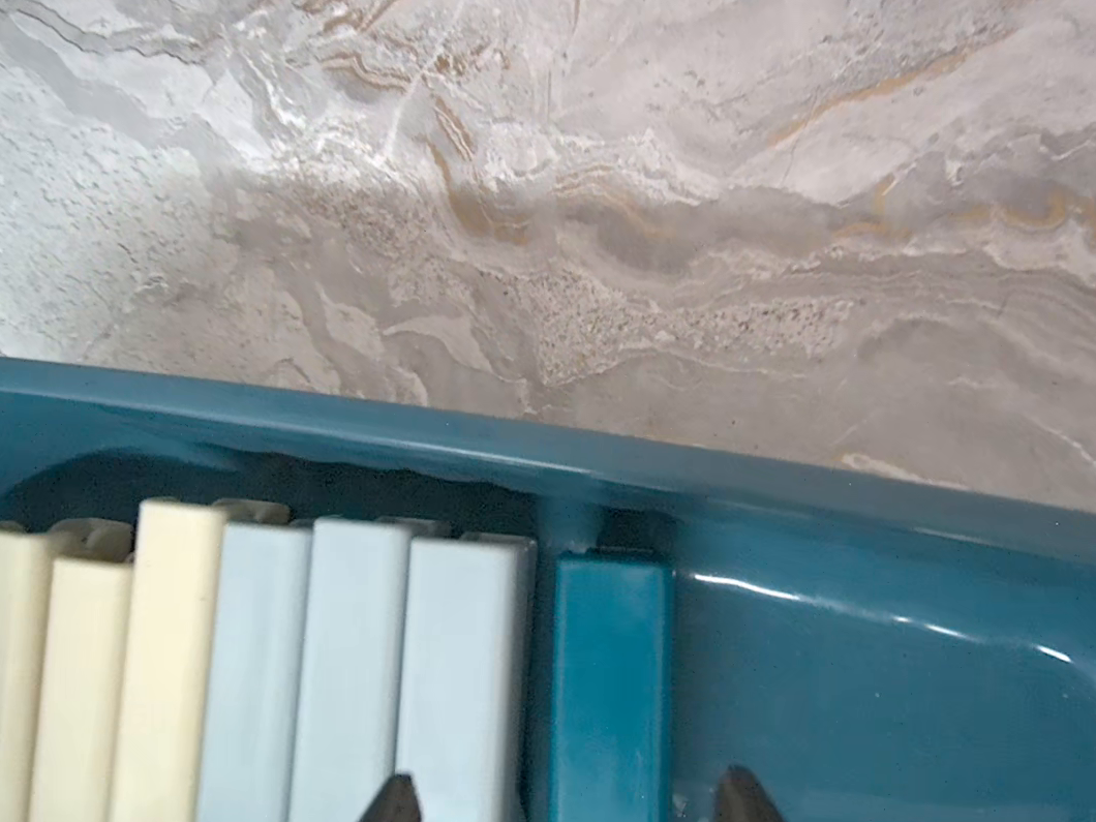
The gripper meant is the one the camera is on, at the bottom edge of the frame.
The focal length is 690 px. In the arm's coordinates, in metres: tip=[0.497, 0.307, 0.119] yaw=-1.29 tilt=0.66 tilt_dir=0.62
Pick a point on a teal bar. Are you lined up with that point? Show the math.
Teal bar: pixel (607, 720)
Going straight down, the gripper lands at: (644, 708)
Offset right in the picture ≈ -0.008 m
Offset up in the picture ≈ -0.003 m
Picture right, in the arm's axes = (cos(yaw), sin(yaw)) = (cos(-1.29), sin(-1.29)) = (0.277, -0.961)
Picture up, in the arm's axes = (-sin(yaw), cos(yaw)) = (0.961, 0.277)
Move = offset right × picture right + offset up × picture up = -0.008 × (0.277, -0.961) + (-0.003) × (0.961, 0.277) = (-0.005, 0.007) m
Target = tip + move = (0.497, 0.307) + (-0.005, 0.007) = (0.492, 0.314) m
Length of the move = √((-0.005)² + 0.007²) = 0.009 m
Lined up (within 0.02 m)? 0.009 < 0.02, so yes
